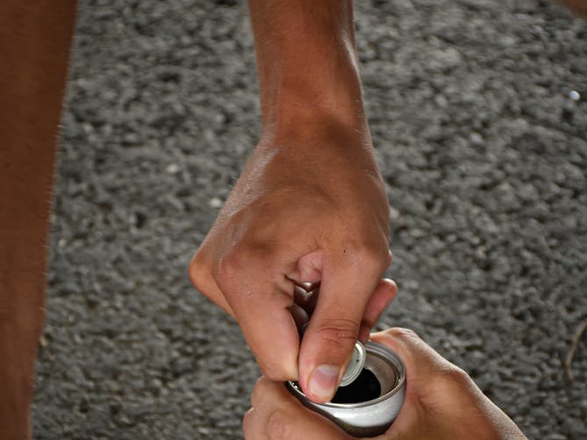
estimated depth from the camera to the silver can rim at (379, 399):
0.821 m
